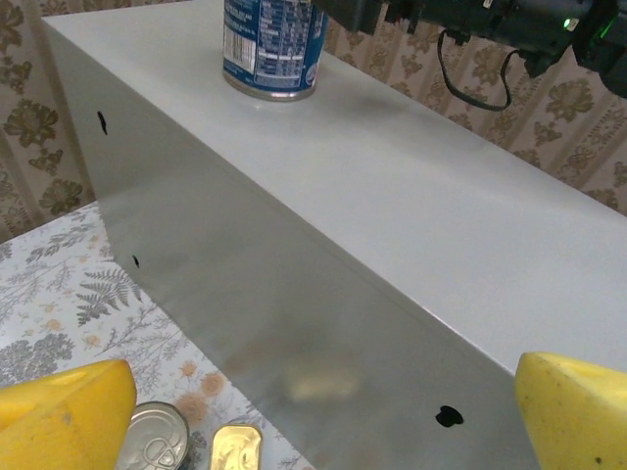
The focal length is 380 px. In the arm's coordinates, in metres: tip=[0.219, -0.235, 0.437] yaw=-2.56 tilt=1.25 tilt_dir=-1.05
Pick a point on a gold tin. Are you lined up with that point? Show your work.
Gold tin: at (236, 450)
Spot straight below the gripper: (288, 458)
Gap right in the image ≈ -0.022 m
Gap up in the image ≈ 0.084 m
Image right, in the arm's axes = (cos(yaw), sin(yaw)) = (cos(-2.56), sin(-2.56)) = (-0.836, -0.549)
Image up, in the arm's axes = (-sin(yaw), cos(yaw)) = (0.549, -0.836)
Move = gap right × image right + gap up × image up = -0.022 × (-0.836, -0.549) + 0.084 × (0.549, -0.836) = (0.065, -0.058) m
Target = tip + move = (0.219, -0.235) + (0.065, -0.058) = (0.284, -0.293) m
Length of the move = √(0.065² + (-0.058)²) = 0.087 m
Lined up (within 0.02 m)? 0.087 ≥ 0.02, so no
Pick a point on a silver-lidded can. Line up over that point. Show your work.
Silver-lidded can: at (272, 36)
Spot straight below the gripper: (288, 458)
Gap right in the image ≈ -0.033 m
Gap up in the image ≈ 0.256 m
Image right, in the arm's axes = (cos(yaw), sin(yaw)) = (cos(-2.56), sin(-2.56)) = (-0.836, -0.549)
Image up, in the arm's axes = (-sin(yaw), cos(yaw)) = (0.549, -0.836)
Move = gap right × image right + gap up × image up = -0.033 × (-0.836, -0.549) + 0.256 × (0.549, -0.836) = (0.168, -0.196) m
Target = tip + move = (0.219, -0.235) + (0.168, -0.196) = (0.387, -0.431) m
Length of the move = √(0.168² + (-0.196)²) = 0.258 m
Lined up already (within 0.02 m)? 0.258 ≥ 0.02, so no
